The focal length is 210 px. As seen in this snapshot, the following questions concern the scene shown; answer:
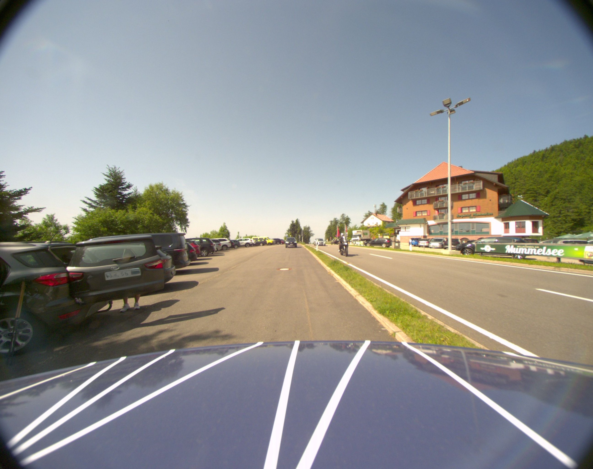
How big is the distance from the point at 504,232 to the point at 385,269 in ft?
159

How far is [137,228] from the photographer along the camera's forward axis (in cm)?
1947

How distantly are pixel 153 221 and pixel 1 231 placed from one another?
1385cm

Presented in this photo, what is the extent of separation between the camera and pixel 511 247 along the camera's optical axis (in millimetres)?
10584

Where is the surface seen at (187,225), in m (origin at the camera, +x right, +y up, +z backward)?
(-14.05, 1.41, -26.45)

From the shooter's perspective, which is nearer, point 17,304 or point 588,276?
point 17,304

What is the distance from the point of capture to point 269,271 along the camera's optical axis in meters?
10.2

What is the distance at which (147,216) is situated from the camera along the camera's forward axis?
2086 cm

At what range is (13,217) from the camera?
9.29 m

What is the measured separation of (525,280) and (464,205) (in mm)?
49381

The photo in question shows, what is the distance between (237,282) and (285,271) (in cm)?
298

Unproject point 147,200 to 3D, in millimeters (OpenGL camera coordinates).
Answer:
(-16414, 4007, -22828)

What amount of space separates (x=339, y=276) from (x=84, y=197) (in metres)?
26.7

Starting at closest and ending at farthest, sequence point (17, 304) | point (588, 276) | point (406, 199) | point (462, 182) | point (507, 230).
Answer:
point (17, 304) < point (588, 276) < point (507, 230) < point (462, 182) < point (406, 199)

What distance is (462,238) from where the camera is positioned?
4632cm

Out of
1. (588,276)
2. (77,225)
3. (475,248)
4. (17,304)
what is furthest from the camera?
(77,225)

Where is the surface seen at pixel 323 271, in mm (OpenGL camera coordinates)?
(1220, -1650, -9882)

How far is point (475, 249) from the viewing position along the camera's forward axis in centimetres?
1268

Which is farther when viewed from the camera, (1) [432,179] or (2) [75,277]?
(1) [432,179]

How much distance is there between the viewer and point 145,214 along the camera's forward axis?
2099cm

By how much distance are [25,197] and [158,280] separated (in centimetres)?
1093

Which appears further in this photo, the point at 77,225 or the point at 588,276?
the point at 77,225

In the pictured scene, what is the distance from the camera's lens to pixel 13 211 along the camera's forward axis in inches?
366
